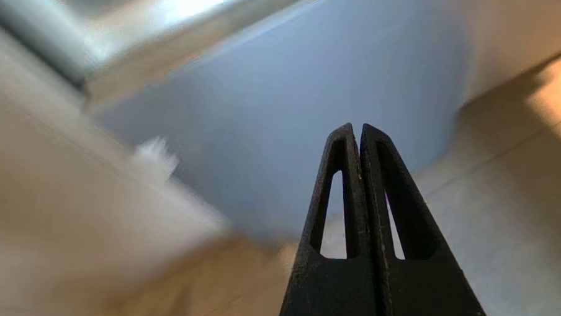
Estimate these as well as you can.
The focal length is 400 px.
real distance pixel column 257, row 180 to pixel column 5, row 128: 38.4 cm
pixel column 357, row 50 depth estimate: 59.1 cm
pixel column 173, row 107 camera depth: 53.5 cm
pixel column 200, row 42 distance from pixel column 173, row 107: 9.3 cm
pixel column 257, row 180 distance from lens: 76.2 cm
